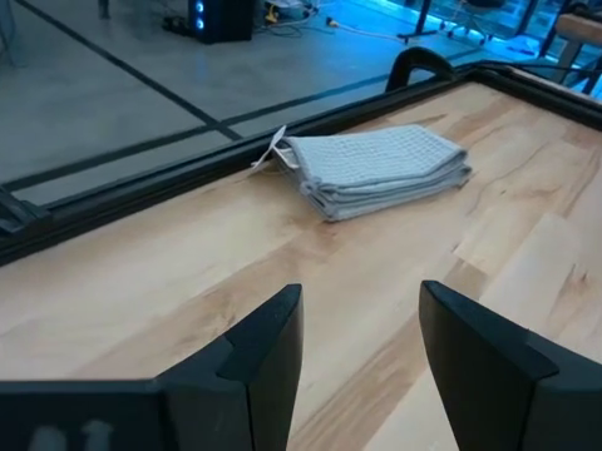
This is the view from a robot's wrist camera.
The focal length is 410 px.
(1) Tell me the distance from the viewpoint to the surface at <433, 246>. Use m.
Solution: 0.330
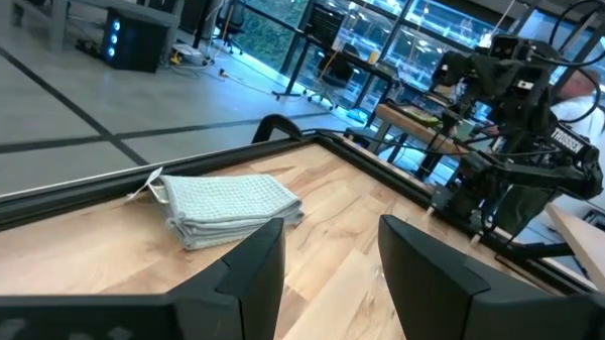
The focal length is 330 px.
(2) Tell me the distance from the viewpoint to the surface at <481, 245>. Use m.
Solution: 0.683
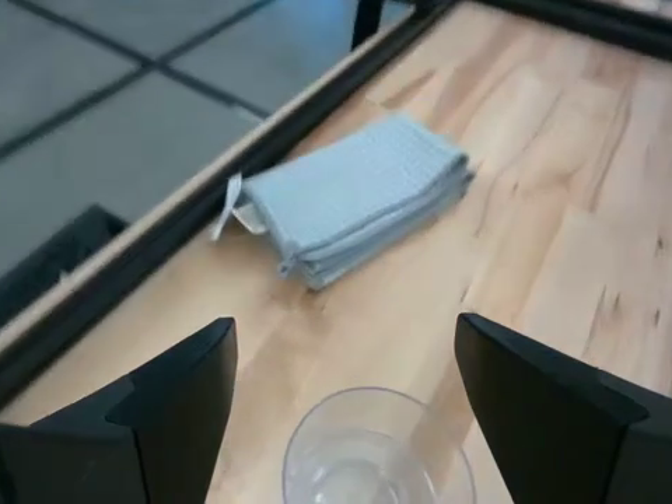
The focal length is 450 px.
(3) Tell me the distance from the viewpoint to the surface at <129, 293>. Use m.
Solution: 0.301
